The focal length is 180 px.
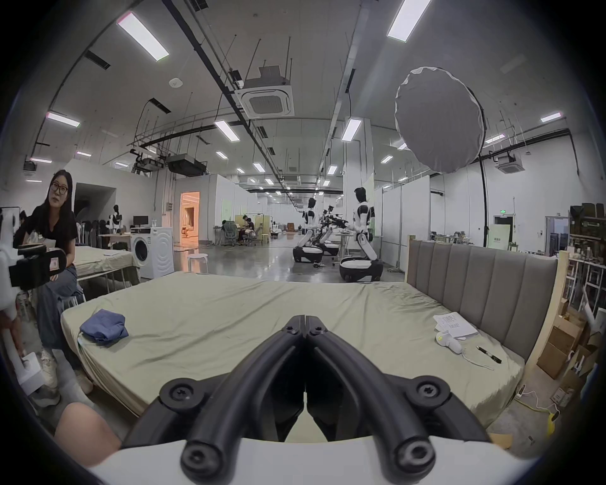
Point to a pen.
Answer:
(487, 353)

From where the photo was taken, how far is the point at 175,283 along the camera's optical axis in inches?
41.16

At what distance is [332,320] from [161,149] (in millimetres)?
9146

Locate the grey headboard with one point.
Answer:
(485, 281)

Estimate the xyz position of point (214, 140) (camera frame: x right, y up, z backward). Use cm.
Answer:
(-414.6, 481.2, -690.9)

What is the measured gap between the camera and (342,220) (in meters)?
2.709

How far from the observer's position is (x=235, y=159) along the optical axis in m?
8.054

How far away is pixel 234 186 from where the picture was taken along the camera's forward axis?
26.080 ft

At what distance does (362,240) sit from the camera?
286.7cm

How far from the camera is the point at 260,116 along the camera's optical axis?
325.5 cm

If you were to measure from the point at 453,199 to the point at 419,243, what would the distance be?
9.094 m

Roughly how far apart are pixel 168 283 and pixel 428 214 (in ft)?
11.018

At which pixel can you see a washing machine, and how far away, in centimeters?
(153, 251), 222.6 centimeters

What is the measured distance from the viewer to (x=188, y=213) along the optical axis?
726.4cm

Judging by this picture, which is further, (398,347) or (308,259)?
(308,259)

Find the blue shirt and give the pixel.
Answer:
(104, 329)

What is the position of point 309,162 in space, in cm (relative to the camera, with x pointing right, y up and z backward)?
(35.3, 415.2, -874.1)

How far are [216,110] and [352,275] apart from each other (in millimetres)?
6912

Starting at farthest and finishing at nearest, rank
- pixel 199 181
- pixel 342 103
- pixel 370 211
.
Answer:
pixel 199 181 → pixel 342 103 → pixel 370 211

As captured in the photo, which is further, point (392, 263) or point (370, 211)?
point (392, 263)

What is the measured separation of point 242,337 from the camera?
0.572 m
